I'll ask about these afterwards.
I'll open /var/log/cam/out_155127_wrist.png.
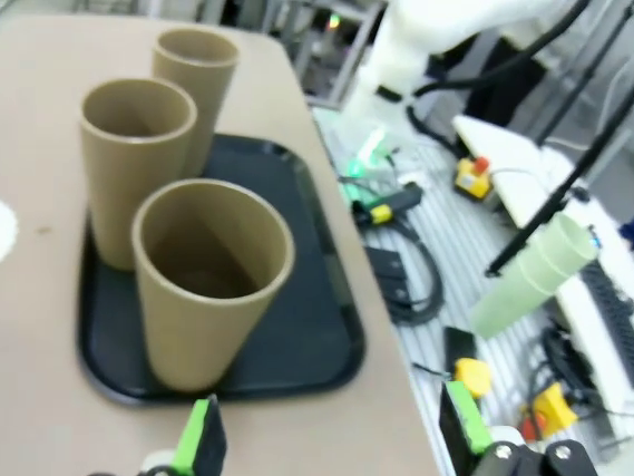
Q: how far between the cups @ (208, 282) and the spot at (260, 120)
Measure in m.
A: 0.338 metres
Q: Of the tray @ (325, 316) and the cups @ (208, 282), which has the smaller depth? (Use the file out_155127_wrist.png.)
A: The cups
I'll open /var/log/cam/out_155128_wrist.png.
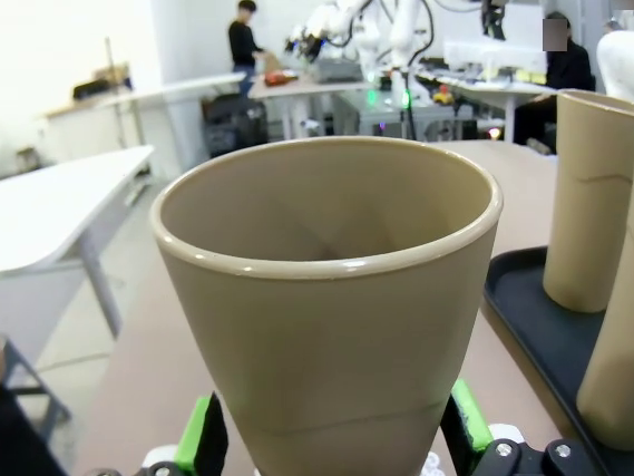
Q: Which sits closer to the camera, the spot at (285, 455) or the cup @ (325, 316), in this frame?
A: The cup @ (325, 316)
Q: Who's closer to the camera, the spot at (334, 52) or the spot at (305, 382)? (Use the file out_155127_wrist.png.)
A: The spot at (305, 382)
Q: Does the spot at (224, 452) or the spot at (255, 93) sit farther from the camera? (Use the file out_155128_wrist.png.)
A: The spot at (255, 93)
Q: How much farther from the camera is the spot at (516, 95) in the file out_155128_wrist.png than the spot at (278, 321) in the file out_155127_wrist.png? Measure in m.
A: 1.601 metres
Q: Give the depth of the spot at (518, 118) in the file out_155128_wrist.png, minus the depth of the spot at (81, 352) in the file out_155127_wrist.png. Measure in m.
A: 1.956 metres
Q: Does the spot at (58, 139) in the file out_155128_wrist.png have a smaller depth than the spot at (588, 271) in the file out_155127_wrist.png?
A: No
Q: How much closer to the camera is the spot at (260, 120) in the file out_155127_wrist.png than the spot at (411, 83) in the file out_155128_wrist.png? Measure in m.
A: 1.317 metres
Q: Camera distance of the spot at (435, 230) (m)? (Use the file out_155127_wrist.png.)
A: 0.825 metres
